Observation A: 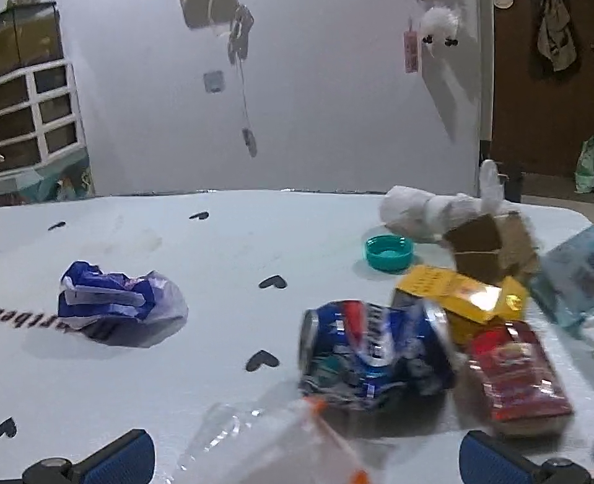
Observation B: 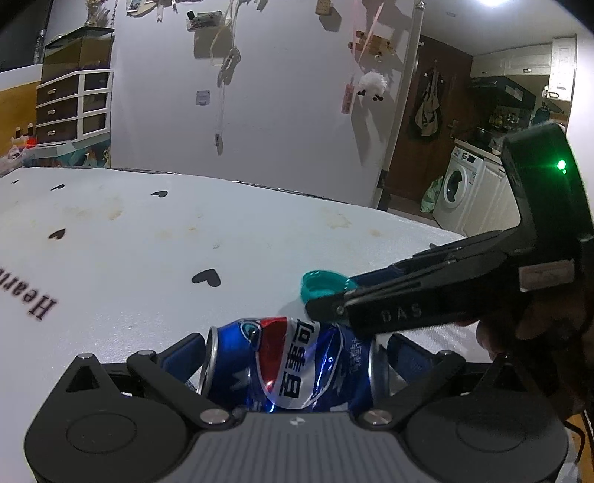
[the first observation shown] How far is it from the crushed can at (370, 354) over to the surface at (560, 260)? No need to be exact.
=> approximately 22 cm
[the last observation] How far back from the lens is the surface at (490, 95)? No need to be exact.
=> approximately 188 cm
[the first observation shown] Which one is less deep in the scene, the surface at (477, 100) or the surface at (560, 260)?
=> the surface at (560, 260)
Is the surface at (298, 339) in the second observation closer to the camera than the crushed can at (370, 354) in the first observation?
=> yes
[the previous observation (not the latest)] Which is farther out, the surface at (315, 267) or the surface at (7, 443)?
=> the surface at (315, 267)
